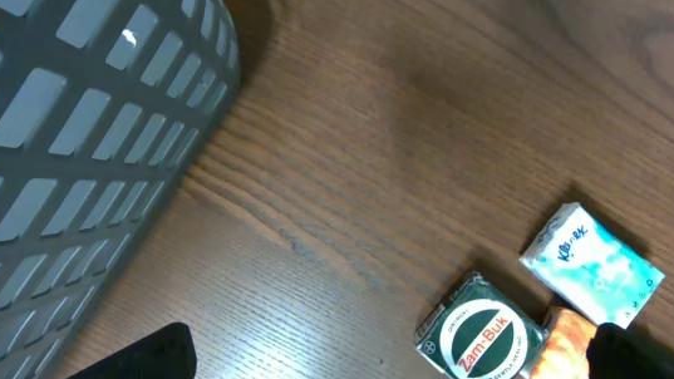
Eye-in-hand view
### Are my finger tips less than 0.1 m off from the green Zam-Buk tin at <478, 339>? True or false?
false

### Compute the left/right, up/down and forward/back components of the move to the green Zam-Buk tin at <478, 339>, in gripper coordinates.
0.058 m to the right, then 0.120 m down, then 0.125 m forward

